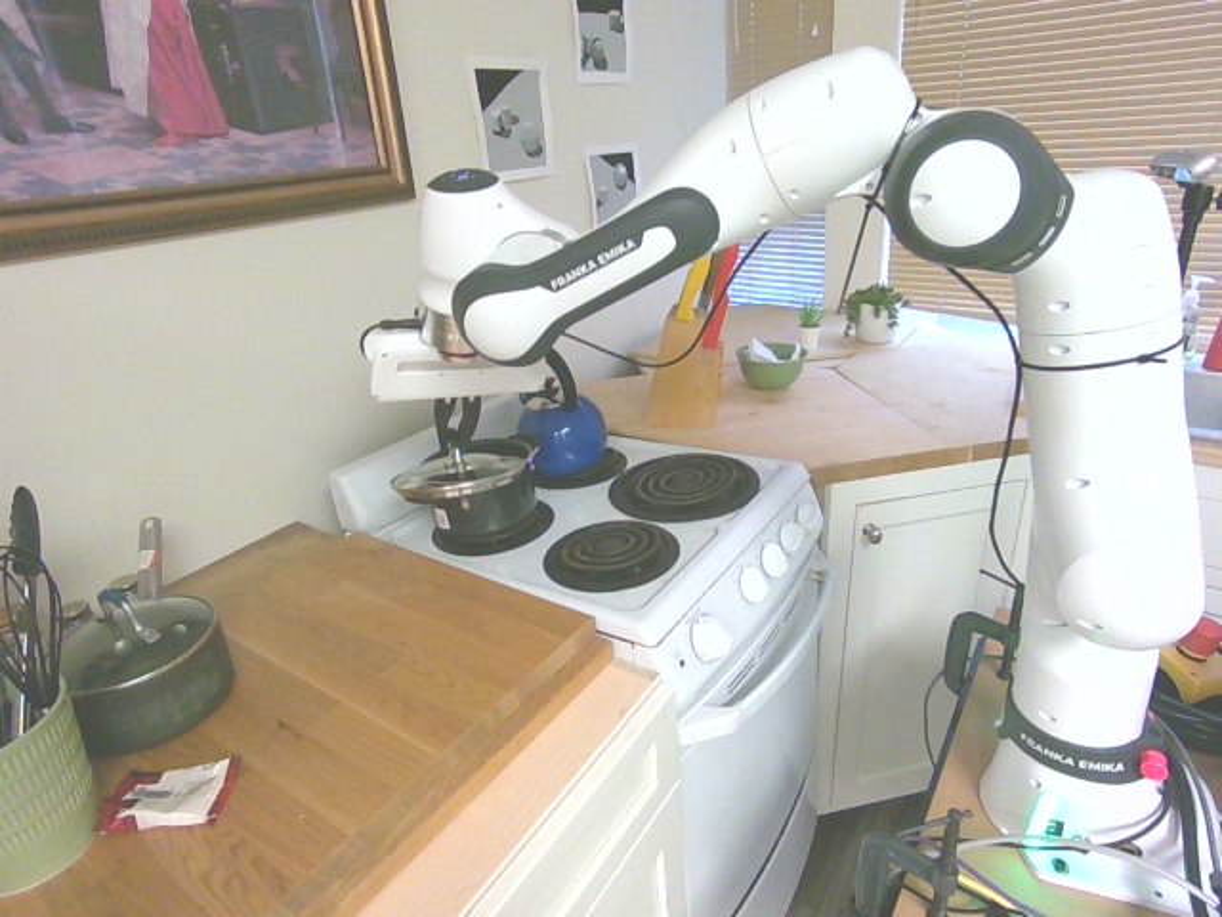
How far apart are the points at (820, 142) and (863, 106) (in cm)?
3.8
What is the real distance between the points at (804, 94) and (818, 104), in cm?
1.4
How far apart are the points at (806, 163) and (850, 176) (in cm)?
3.9
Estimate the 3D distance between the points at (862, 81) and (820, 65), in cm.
4.0
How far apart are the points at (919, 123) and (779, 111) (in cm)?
10.5
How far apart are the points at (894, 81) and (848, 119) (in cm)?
4.1
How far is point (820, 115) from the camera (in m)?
0.571
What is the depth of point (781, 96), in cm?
58.6
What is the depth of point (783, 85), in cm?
59.0
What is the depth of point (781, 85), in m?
0.592
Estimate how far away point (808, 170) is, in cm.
59.1
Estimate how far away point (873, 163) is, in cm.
59.0
